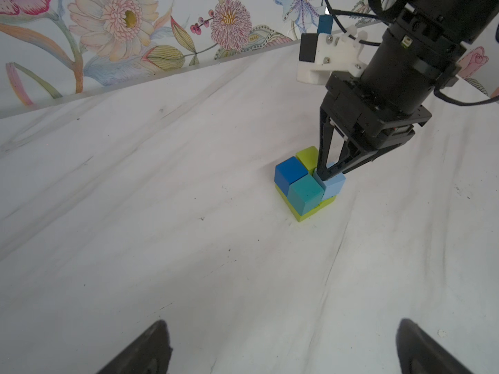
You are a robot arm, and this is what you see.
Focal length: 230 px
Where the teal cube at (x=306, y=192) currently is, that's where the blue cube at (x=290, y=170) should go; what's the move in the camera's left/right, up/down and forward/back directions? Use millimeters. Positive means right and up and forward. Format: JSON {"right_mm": 18, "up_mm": -25, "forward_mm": -14}
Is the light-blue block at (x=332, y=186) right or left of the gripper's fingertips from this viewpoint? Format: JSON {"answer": "right"}
